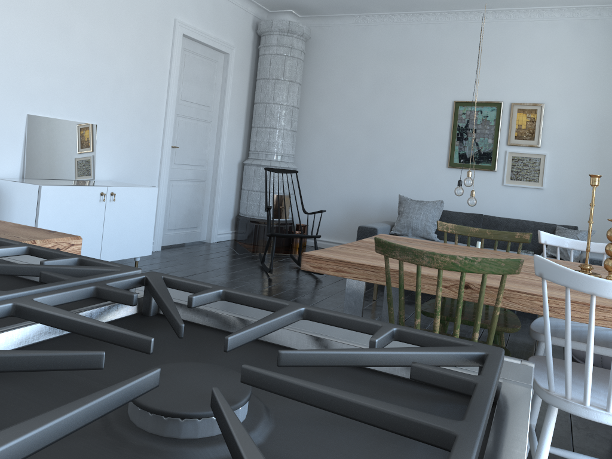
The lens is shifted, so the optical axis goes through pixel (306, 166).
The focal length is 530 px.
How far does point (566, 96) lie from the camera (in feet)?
19.3

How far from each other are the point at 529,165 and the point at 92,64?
4.72 meters

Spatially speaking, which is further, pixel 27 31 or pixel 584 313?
pixel 27 31

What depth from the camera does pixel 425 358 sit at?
35 cm

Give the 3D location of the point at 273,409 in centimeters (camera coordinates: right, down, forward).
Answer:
(-2, 15, 33)

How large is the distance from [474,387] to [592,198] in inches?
82.4

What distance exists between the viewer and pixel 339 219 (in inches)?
274

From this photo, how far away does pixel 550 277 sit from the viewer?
1522mm

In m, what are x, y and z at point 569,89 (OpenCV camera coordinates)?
(2.94, -0.86, 5.87)

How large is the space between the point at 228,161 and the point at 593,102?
430 cm

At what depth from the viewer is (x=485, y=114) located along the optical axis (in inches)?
245

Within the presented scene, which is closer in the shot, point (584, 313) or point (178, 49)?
point (584, 313)

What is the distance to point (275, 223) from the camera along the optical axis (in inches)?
264

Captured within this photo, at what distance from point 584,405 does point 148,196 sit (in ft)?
12.6

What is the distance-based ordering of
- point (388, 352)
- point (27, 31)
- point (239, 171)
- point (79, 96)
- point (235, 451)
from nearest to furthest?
point (235, 451)
point (388, 352)
point (27, 31)
point (79, 96)
point (239, 171)

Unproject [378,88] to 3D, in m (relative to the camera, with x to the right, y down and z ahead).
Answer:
(0.94, -1.02, 6.81)

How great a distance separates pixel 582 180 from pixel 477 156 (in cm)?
113

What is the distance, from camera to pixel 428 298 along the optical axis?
4.63 meters

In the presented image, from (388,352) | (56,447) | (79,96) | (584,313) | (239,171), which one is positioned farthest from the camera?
(239,171)

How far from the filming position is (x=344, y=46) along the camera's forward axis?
23.1 ft

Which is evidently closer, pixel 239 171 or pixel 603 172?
pixel 603 172

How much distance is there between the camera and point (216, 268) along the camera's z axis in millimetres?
5009

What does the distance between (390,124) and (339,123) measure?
70cm
